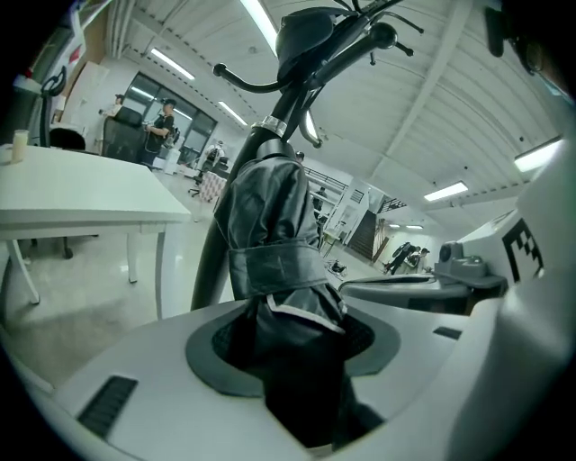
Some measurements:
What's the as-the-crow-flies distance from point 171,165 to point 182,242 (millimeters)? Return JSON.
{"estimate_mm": 3635}
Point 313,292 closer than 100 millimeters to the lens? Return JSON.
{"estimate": true}
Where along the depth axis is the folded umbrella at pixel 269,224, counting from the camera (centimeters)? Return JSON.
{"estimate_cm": 8.6}
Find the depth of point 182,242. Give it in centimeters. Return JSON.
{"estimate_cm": 123.4}
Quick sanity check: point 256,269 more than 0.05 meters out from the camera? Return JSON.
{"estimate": true}
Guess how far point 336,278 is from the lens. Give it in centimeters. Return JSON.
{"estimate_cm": 248.4}
